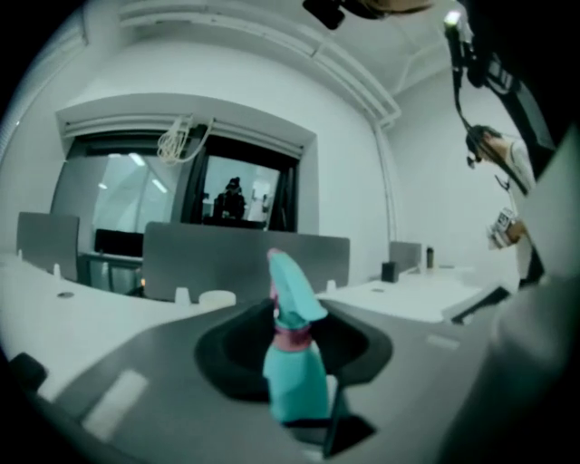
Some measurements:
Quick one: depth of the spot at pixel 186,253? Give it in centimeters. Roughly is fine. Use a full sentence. From where the picture was taken, the spot at pixel 186,253 is about 34 centimeters away.
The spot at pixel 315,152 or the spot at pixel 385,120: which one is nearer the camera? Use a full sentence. Of the spot at pixel 315,152 and the spot at pixel 385,120, the camera is closer to the spot at pixel 315,152.
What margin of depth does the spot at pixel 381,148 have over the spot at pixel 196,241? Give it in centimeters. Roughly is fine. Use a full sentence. The additional distance from the camera to the spot at pixel 381,148, beyond the spot at pixel 196,241, is 110 centimeters.
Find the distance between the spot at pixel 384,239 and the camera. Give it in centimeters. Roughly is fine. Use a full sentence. Measured from the camera, the spot at pixel 384,239 is 126 centimeters away.
